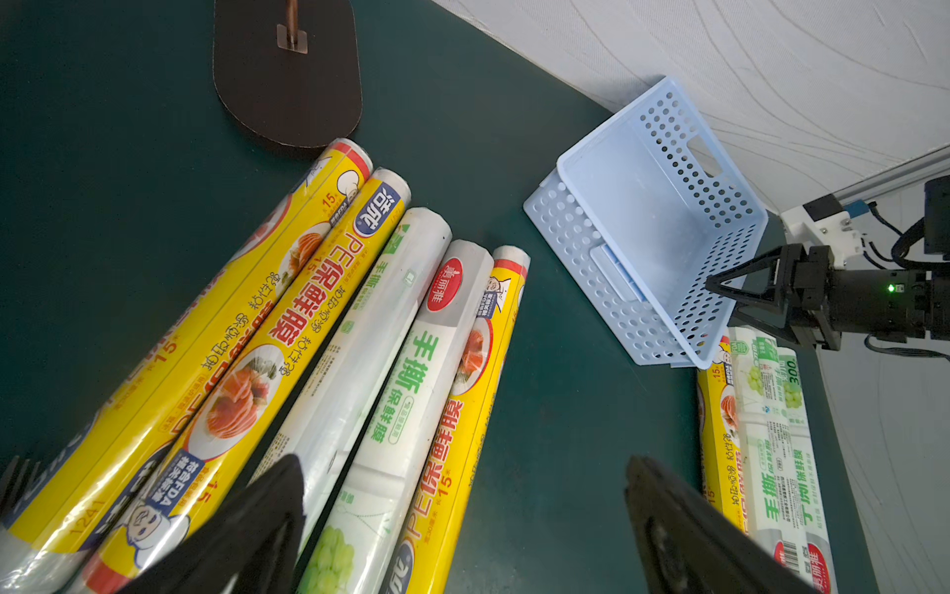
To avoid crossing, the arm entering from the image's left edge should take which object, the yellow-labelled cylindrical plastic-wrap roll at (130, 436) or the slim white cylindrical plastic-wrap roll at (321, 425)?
The yellow-labelled cylindrical plastic-wrap roll.
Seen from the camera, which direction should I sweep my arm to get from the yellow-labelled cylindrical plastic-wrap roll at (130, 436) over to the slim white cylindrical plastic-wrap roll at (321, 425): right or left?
Right.
